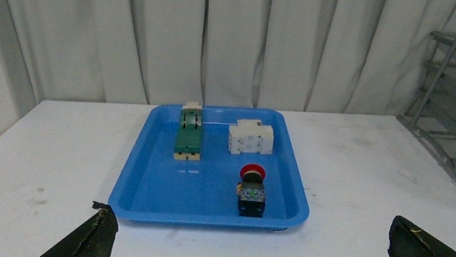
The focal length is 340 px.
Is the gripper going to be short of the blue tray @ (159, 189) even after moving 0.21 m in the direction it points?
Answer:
Yes
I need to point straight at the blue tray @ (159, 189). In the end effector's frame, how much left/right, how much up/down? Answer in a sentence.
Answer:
You'd move 0.094 m left and 0.249 m down.
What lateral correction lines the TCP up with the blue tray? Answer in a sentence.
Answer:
It's 0.094 m left.
